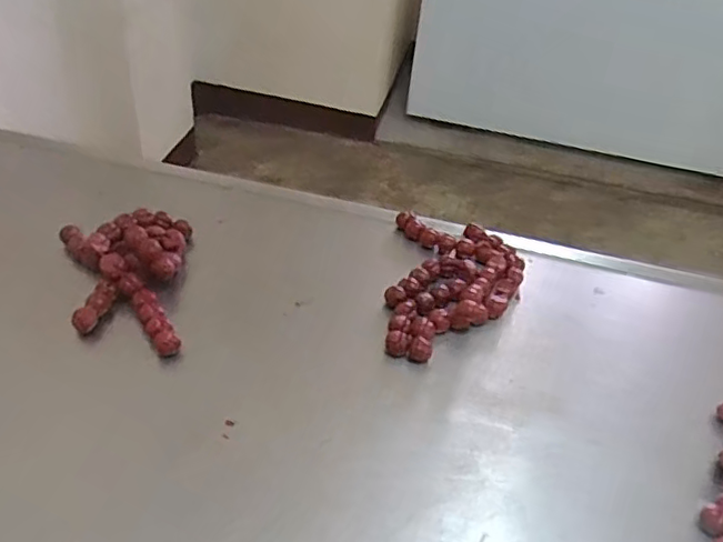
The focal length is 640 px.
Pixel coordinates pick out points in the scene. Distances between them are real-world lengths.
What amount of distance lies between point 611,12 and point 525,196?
803mm

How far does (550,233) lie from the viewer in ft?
8.219

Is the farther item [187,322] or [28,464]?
[187,322]

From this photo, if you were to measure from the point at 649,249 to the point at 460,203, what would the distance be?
751mm

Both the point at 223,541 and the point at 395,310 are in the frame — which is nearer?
the point at 223,541

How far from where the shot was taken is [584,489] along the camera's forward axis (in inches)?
31.59

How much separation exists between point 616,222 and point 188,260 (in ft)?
6.608

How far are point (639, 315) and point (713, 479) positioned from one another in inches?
11.38

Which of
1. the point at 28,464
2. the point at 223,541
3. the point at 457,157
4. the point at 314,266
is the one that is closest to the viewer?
the point at 223,541

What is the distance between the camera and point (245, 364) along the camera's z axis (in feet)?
2.984

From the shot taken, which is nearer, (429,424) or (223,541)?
(223,541)

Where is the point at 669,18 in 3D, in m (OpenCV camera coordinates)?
(1.228, -1.008, 2.540)

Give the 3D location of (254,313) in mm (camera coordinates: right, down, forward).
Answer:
(-162, 65, 981)

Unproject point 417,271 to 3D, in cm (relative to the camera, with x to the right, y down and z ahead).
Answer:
(9.0, 0.1, 104.1)

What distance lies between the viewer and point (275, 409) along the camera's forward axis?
0.862m

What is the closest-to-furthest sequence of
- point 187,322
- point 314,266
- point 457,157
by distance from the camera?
point 187,322 → point 314,266 → point 457,157

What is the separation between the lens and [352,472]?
0.797m

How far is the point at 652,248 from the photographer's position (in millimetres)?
2407

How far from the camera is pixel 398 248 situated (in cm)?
115.1

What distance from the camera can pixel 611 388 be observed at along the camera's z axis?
0.930m

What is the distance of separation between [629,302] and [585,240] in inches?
57.47

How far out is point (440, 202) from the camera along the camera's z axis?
2648mm

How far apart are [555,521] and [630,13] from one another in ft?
7.907
